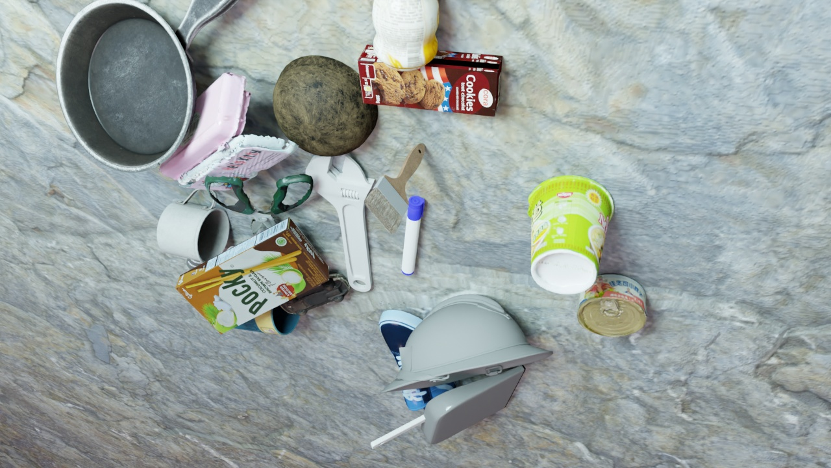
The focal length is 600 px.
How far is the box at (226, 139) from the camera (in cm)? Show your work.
Edges: (159, 168), (249, 98)
Real span ~ 13.6 cm
Apparent span = sqrt((249 - 159)**2 + (168 - 98)**2) = 114 px
Distance from the camera = focal length * real span / apparent span = 600 * 13.6 / 114 = 71.6 cm
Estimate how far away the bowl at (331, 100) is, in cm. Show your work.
Edges: (273, 106), (377, 106)
Real span ~ 11.7 cm
Apparent span = 377 - 273 = 104 px
Distance from the camera = focal length * real span / apparent span = 600 * 11.7 / 104 = 67.5 cm
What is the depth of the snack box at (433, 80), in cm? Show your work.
Edges: (358, 73), (499, 86)
Real span ~ 14.5 cm
Apparent span = sqrt((499 - 358)**2 + (86 - 73)**2) = 142 px
Distance from the camera = focal length * real span / apparent span = 600 * 14.5 / 142 = 61.3 cm
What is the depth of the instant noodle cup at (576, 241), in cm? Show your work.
Edges: (571, 175), (571, 294)
Real span ~ 13.4 cm
Apparent span = 294 - 175 = 119 px
Distance from the camera = focal length * real span / apparent span = 600 * 13.4 / 119 = 67.6 cm
